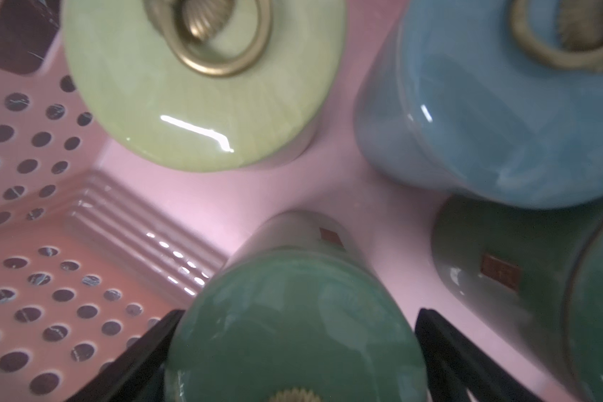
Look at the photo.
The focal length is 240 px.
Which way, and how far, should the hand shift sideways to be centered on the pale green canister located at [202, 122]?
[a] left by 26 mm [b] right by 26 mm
a
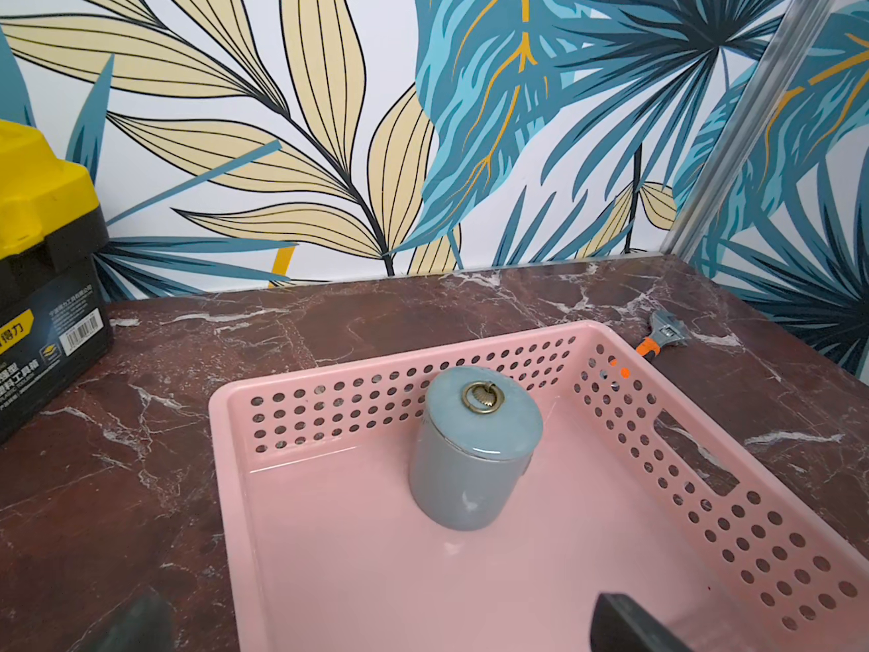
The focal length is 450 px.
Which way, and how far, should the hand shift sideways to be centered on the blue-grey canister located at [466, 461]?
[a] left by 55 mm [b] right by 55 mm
b
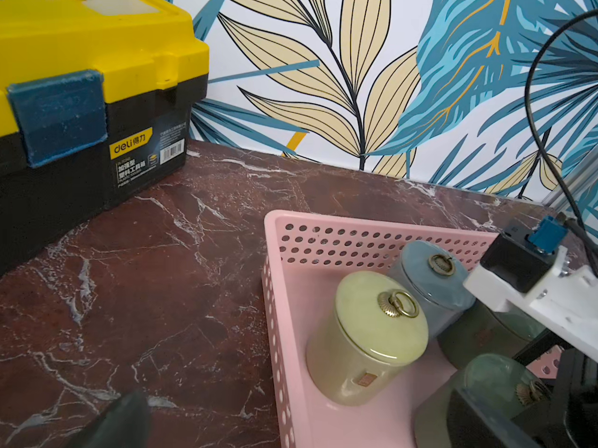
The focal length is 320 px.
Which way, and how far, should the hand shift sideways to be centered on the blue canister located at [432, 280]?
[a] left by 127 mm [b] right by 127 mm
b
